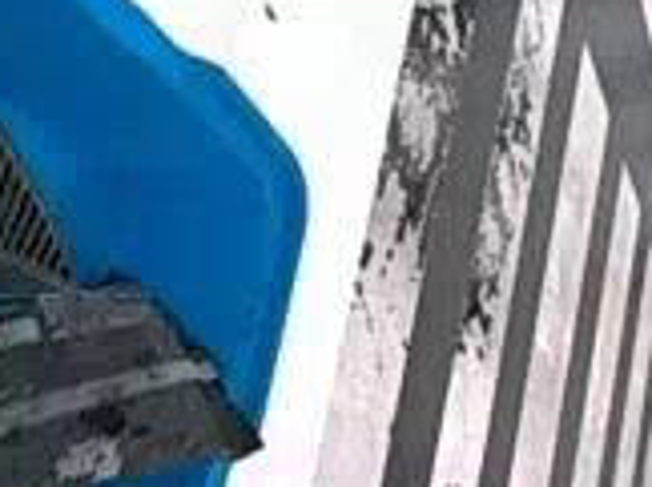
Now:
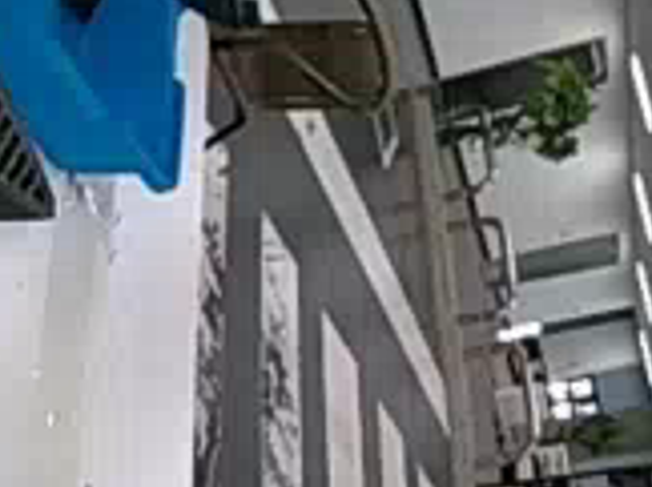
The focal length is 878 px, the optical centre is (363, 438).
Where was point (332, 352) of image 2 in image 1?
[585, 96]
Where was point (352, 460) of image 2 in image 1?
[580, 221]
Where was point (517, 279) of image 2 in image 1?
out of view
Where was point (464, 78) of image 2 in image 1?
out of view
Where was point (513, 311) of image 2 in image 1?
out of view
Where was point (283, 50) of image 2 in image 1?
out of view
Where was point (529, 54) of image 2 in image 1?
out of view
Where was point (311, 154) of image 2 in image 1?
out of view
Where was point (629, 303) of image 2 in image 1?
out of view
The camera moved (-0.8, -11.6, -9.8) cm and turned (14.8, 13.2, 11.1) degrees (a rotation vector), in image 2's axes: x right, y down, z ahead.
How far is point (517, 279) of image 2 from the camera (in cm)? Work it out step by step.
Same point in image 1: out of view, so can't triangulate
Depth by eye ≈ 811.7 cm
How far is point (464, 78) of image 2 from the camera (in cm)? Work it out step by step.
Same point in image 1: out of view, so can't triangulate
Depth by eye ≈ 761.9 cm
